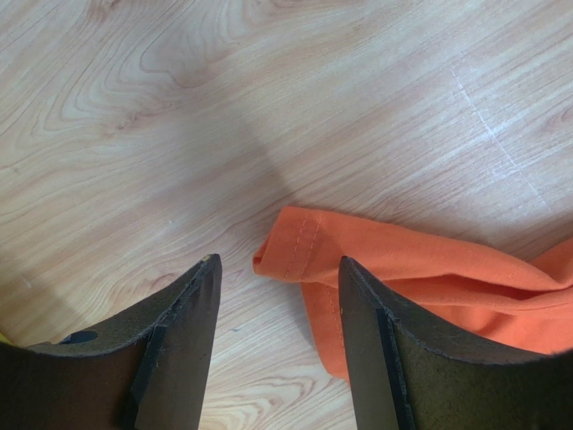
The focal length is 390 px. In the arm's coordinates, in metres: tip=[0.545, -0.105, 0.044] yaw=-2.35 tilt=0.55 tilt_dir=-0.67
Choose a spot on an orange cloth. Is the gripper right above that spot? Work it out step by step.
Orange cloth: at (566, 300)
Going straight down, the gripper lands at: (282, 252)
Gap right in the picture ≈ 0.119 m
Gap up in the picture ≈ -0.017 m
Picture right, in the arm's axes = (cos(yaw), sin(yaw)) = (cos(-2.35), sin(-2.35)) = (-0.703, -0.711)
Picture up, in the arm's axes = (-sin(yaw), cos(yaw)) = (0.711, -0.703)
Move = gap right * picture right + gap up * picture up = 0.119 * (-0.703, -0.711) + (-0.017) * (0.711, -0.703) = (-0.096, -0.073) m
Target = tip + move = (0.545, -0.105) + (-0.096, -0.073) = (0.449, -0.178) m
Distance to move = sqrt((-0.096)^2 + (-0.073)^2) = 0.121 m
Lined up (within 0.02 m)? 0.121 >= 0.02, so no
